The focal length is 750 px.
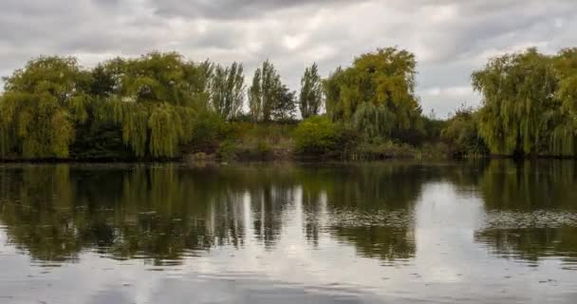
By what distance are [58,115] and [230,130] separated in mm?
18835

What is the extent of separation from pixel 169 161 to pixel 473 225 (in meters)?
46.2

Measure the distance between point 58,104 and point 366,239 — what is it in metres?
47.4

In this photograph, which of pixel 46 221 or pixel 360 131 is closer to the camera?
pixel 46 221

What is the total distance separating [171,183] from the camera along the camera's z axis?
34.6 m

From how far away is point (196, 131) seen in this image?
6794 centimetres

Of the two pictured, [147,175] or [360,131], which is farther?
[360,131]

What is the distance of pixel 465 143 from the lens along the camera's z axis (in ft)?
227

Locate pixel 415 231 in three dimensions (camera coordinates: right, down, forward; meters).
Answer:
(2.96, 1.85, 17.61)

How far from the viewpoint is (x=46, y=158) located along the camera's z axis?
5984 cm

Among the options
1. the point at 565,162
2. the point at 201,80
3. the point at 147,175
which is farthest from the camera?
the point at 201,80

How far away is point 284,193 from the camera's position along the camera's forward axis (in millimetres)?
29156

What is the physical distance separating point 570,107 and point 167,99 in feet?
105

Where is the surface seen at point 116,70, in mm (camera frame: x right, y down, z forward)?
(-14840, -6991, 65000)

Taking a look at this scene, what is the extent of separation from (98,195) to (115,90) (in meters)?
38.0

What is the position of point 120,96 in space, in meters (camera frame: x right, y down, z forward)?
(-14.19, -4.68, 63.53)

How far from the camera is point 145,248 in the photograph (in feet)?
49.3

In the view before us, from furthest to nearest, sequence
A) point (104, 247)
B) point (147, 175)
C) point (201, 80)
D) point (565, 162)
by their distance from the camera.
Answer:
point (201, 80), point (565, 162), point (147, 175), point (104, 247)

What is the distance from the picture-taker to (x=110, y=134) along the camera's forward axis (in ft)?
203

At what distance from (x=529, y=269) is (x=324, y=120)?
5738cm

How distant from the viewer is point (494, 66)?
207 feet

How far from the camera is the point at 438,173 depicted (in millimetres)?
43844

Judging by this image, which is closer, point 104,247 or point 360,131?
point 104,247
